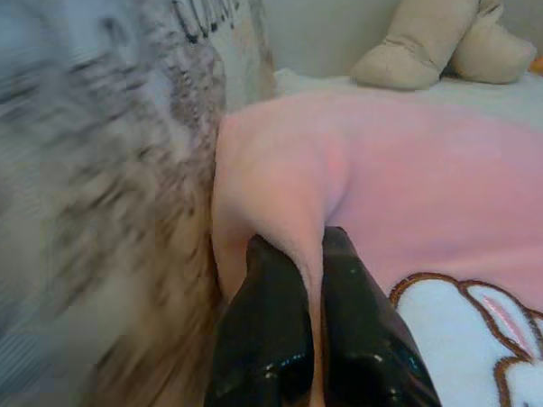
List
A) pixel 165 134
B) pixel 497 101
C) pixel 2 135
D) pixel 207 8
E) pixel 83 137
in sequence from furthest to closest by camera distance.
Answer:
pixel 497 101, pixel 207 8, pixel 165 134, pixel 83 137, pixel 2 135

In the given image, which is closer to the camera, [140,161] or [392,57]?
[140,161]

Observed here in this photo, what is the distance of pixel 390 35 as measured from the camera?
0.977 meters

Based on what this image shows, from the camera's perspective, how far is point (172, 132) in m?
0.157

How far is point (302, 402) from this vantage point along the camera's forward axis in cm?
6.4

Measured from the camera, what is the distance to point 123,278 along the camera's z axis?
0.335ft

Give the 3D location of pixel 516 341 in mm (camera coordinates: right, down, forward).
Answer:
(68, 39, 102)

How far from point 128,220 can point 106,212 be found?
0.034 ft

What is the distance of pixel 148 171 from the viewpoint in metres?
0.127

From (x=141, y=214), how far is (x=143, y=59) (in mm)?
65

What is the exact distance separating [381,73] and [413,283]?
3.012 feet

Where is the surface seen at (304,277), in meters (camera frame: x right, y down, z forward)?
(0.006, 0.014, 0.070)

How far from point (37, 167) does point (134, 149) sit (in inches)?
1.77

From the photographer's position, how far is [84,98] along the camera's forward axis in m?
0.098

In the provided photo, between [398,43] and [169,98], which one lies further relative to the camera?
[398,43]

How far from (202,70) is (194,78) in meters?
0.015

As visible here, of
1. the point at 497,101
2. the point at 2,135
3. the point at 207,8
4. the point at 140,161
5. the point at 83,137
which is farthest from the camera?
the point at 497,101

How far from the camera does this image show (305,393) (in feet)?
0.210

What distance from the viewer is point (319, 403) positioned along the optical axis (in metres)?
0.066

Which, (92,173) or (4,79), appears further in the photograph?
(92,173)

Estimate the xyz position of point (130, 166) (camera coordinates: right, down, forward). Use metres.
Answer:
(-0.044, -0.012, 0.116)

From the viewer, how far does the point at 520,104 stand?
84.8 cm
